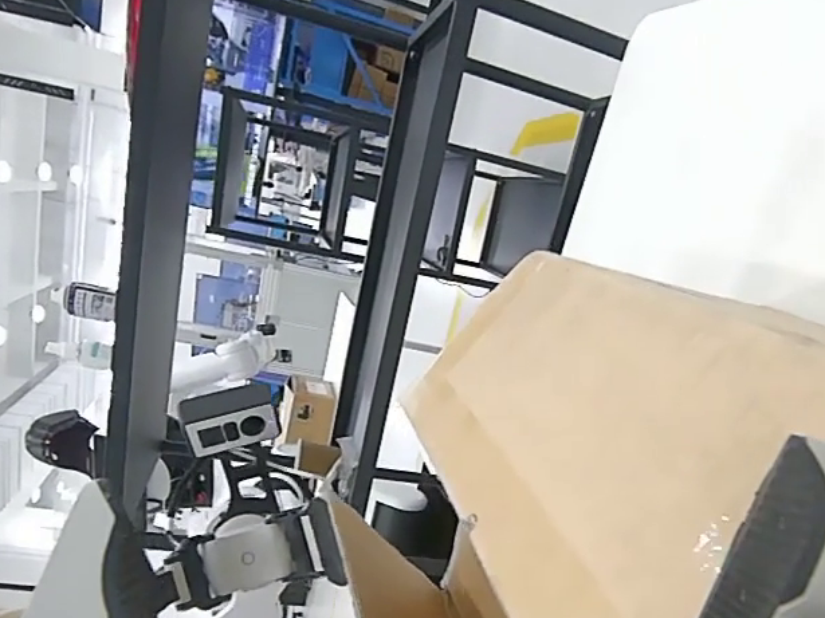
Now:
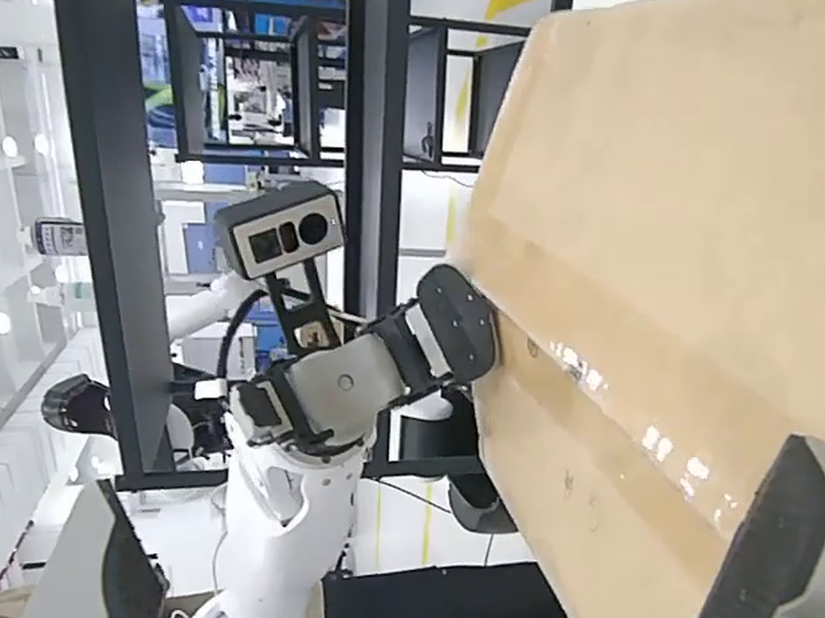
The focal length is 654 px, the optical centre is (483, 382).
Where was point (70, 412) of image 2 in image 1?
[52, 444]
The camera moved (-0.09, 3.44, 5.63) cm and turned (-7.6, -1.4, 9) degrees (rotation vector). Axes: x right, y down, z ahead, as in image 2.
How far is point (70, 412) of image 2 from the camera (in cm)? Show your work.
Same point in image 1: (52, 444)
Lens distortion: too large to triangulate
Estimated depth: about 160.3 cm
